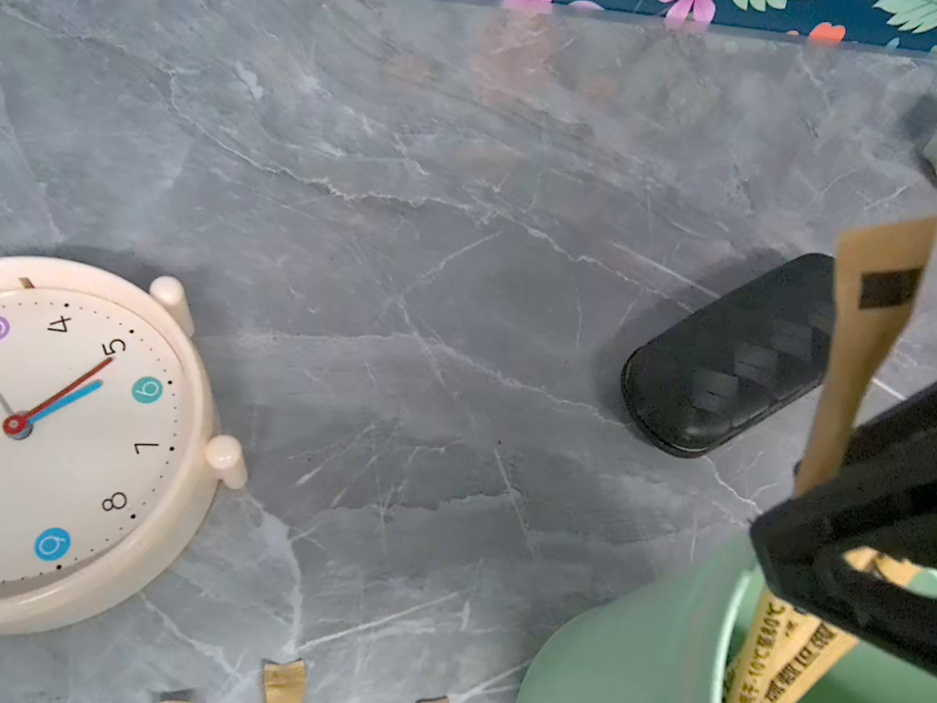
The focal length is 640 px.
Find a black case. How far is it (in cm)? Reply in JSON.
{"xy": [740, 357], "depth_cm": 30.2}
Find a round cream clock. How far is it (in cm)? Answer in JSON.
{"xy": [0, 452], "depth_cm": 21.8}
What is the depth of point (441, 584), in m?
0.263
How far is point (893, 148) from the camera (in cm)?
46.1
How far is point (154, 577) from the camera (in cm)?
23.5
